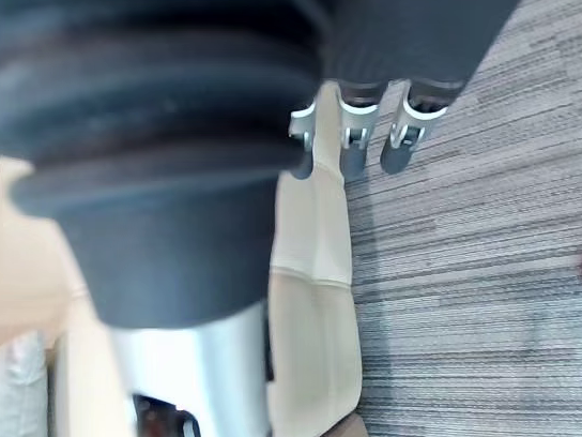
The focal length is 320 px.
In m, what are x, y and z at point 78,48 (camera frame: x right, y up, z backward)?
(-0.031, 0.024, -0.049)

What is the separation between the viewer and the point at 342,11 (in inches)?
2.37

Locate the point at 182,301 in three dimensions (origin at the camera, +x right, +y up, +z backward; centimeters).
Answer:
(-2.2, -1.7, -6.5)

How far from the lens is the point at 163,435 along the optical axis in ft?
0.23

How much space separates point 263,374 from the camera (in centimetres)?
7.8

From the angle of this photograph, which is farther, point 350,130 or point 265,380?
point 350,130

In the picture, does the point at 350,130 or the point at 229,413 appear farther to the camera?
the point at 350,130

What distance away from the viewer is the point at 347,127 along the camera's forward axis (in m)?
0.14

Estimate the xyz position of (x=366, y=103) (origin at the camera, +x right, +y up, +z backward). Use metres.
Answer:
(0.027, 0.041, -0.117)

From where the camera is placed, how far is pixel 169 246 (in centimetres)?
6.3

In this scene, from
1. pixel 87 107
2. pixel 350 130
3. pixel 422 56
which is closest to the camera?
pixel 87 107

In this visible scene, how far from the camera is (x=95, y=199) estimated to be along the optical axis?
5.9cm

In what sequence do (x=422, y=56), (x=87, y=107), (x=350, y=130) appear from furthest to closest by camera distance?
(x=350, y=130), (x=422, y=56), (x=87, y=107)

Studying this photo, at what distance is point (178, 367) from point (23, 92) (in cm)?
5.6

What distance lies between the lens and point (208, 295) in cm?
6.6

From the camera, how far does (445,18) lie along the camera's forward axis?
0.07 meters

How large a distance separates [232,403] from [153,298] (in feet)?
0.10

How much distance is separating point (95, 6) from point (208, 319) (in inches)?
2.14

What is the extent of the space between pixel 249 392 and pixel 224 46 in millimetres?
71

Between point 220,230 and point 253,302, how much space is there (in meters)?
0.02

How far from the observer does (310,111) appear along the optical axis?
0.387 ft

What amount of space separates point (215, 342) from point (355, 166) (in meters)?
0.13

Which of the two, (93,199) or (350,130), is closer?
(93,199)
